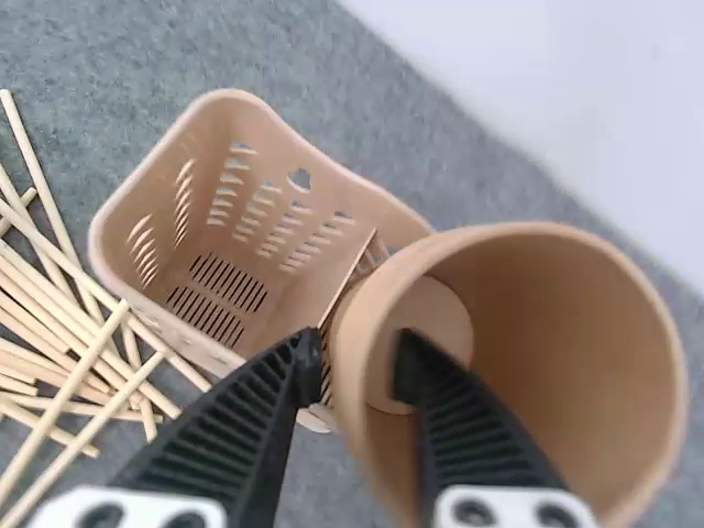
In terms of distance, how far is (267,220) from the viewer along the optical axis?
242mm

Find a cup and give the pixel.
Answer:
(518,363)

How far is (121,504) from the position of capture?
7.3cm

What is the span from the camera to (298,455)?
0.300 m

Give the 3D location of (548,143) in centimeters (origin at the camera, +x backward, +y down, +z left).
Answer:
(-40.6, -9.9, -15.1)

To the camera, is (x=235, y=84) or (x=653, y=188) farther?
(x=653, y=188)

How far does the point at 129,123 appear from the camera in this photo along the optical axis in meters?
0.305

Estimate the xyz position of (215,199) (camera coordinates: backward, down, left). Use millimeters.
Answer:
(-240, -31, 71)

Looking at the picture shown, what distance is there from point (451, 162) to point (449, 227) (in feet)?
0.184

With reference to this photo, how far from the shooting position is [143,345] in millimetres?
280

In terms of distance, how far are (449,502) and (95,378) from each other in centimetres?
24.7

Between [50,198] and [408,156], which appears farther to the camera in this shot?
[408,156]

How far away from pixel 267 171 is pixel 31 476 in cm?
19.9

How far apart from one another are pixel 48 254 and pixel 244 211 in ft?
0.368

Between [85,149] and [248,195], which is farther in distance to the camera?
[85,149]

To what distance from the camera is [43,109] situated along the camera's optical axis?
287 mm

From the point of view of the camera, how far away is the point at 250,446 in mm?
91

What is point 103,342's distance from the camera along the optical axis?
26.6cm
